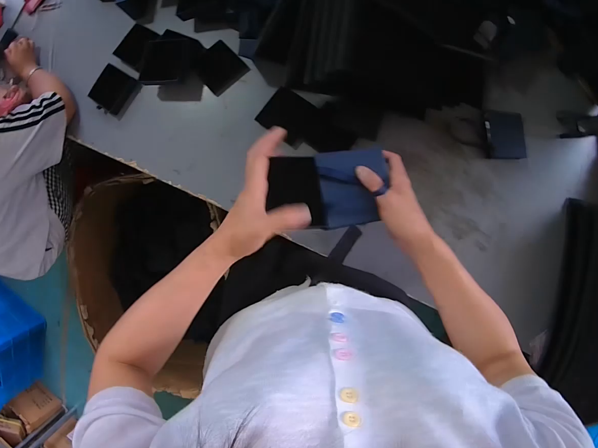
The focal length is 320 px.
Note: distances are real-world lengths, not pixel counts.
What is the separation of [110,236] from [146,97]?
0.68 meters

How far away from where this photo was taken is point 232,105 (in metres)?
0.55

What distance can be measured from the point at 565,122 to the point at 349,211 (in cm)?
64.6

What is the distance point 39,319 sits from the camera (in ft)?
4.21

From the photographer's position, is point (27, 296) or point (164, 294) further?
point (27, 296)

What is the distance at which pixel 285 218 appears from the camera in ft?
1.03

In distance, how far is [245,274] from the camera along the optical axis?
0.51 meters

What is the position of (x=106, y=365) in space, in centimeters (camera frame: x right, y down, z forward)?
(-21.5, 15.6, 27.9)

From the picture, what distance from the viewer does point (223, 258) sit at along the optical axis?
1.091 ft

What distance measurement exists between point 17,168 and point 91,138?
19.1 cm

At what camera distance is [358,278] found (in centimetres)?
54.9

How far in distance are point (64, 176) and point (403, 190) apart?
3.000 ft

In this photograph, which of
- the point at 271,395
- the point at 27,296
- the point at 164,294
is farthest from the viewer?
the point at 27,296

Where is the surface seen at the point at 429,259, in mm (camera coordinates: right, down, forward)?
(156, 41, 354)

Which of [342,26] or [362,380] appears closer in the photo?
[362,380]

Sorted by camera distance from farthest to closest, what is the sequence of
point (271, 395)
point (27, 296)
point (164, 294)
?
1. point (27, 296)
2. point (164, 294)
3. point (271, 395)

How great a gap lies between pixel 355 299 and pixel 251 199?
0.16 m

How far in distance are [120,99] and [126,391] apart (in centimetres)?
55.6

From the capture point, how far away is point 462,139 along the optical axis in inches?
21.00

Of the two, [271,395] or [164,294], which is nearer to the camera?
[271,395]

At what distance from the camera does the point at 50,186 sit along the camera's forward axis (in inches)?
26.91

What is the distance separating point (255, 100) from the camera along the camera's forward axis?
0.55 m

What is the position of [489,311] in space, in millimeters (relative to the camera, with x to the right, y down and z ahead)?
(239, 105, 331)
